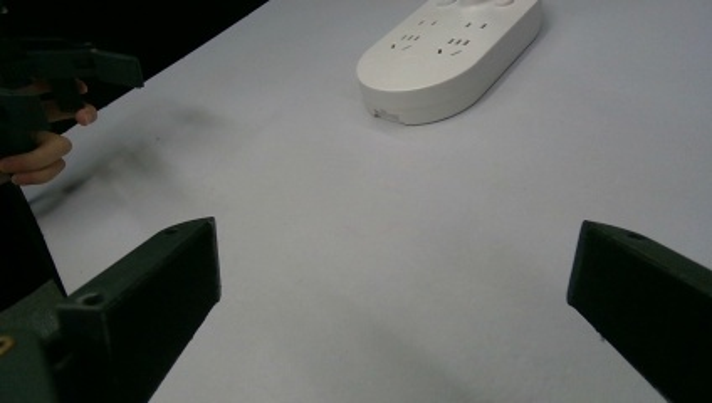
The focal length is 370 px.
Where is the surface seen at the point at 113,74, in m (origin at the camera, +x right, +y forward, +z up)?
(-0.204, 0.306, 0.107)

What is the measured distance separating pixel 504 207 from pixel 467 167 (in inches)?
1.49

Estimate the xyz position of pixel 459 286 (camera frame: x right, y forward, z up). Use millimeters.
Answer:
(50, 174, -41)

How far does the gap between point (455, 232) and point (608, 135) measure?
105 mm

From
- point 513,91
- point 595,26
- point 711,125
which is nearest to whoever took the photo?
point 711,125

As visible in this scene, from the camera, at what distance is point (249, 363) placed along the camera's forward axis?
0.597 ft

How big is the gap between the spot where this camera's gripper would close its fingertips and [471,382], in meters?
0.08

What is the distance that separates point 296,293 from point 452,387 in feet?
0.31

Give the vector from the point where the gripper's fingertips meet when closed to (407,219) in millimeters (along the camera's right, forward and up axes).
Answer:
(21, 98, -4)

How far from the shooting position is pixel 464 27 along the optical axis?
0.28 meters

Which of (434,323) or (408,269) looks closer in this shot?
(434,323)

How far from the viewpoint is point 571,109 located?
226mm

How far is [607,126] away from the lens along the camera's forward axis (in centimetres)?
20.8

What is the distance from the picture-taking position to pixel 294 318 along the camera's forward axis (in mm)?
191

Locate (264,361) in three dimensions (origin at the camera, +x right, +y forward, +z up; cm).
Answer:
(-4.5, 18.0, -8.0)

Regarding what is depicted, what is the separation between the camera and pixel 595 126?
0.21 metres

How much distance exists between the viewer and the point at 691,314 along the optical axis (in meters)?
0.06

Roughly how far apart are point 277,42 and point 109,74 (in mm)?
208

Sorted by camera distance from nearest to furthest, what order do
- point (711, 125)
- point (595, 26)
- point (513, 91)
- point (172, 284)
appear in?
point (172, 284), point (711, 125), point (513, 91), point (595, 26)

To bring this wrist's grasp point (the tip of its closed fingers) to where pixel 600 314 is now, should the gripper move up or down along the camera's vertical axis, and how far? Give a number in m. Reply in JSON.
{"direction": "down", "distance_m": 0.019}

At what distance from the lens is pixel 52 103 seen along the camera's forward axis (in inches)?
12.14

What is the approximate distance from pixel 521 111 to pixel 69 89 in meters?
0.36

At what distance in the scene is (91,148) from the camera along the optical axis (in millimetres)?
419

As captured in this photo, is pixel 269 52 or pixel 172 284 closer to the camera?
pixel 172 284

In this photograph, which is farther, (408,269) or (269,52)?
(269,52)

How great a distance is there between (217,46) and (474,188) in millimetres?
468

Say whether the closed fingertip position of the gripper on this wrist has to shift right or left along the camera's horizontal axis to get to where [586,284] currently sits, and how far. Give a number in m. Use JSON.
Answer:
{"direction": "right", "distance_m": 0.044}
